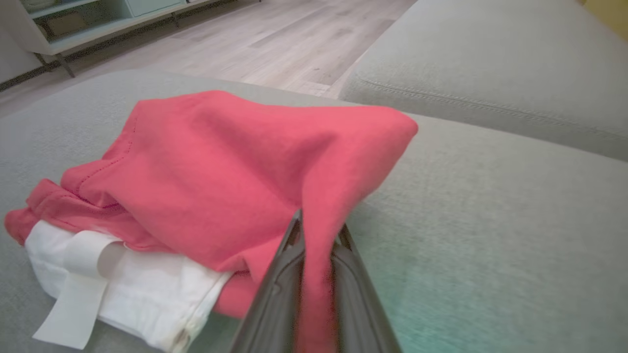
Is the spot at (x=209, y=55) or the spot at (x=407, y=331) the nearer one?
spot at (x=407, y=331)
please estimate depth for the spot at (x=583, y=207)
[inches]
6.3
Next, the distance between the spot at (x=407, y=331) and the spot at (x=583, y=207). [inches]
6.4
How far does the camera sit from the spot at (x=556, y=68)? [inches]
14.0
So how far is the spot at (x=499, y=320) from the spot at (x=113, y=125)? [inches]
14.4
